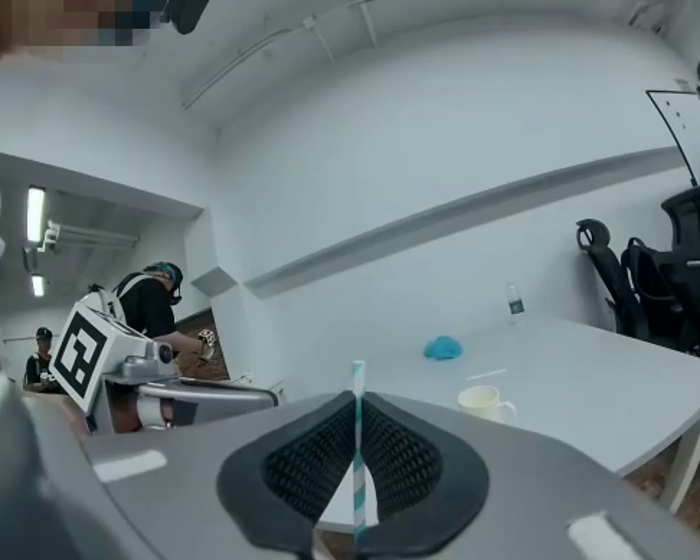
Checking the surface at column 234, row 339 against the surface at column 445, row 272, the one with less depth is the surface at column 445, row 272.
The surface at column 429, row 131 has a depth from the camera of 116 centimeters.
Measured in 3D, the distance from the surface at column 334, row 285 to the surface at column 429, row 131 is 118 centimeters.
